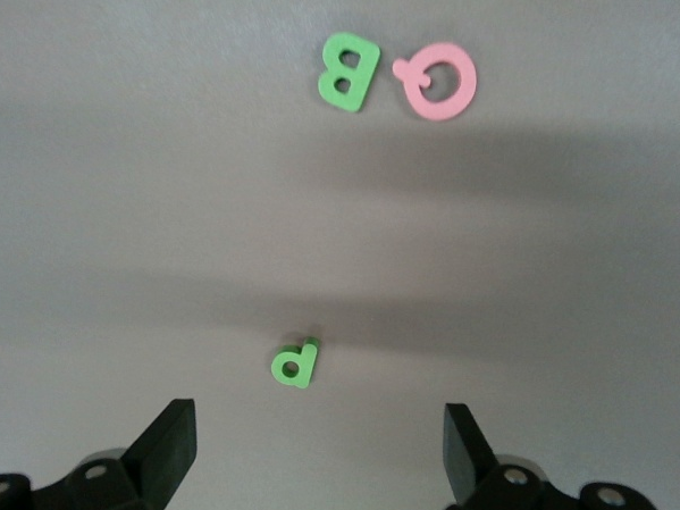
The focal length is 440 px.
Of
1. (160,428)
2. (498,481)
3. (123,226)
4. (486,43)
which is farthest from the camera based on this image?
(123,226)

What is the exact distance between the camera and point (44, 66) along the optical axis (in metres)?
0.22

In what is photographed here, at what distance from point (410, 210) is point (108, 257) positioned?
174 millimetres

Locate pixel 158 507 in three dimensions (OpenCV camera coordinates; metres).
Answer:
(-0.050, 0.070, 0.122)

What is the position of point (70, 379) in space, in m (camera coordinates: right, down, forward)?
(-0.177, 0.082, 0.289)

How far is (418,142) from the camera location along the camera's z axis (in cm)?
21.7

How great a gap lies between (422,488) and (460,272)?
161 mm

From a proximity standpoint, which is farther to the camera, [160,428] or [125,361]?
[125,361]

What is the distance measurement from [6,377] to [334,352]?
22.2 cm

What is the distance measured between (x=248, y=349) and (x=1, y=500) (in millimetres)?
175

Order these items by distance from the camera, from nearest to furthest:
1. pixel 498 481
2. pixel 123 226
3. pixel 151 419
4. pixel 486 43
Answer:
pixel 498 481 < pixel 486 43 < pixel 123 226 < pixel 151 419

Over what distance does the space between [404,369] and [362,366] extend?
25 millimetres

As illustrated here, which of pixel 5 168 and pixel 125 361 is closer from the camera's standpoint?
pixel 5 168

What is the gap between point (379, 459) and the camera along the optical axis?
0.950ft

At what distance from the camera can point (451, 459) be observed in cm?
13.9

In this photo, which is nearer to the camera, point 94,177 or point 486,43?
point 486,43

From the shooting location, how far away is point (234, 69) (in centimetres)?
21.3

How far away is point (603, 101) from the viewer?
7.96 inches

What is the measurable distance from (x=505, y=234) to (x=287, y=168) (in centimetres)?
11.8

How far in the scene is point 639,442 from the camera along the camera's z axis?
0.27 metres

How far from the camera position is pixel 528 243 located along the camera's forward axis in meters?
0.23

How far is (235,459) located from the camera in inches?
11.85

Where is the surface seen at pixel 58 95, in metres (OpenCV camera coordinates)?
(-0.143, -0.081, 0.225)
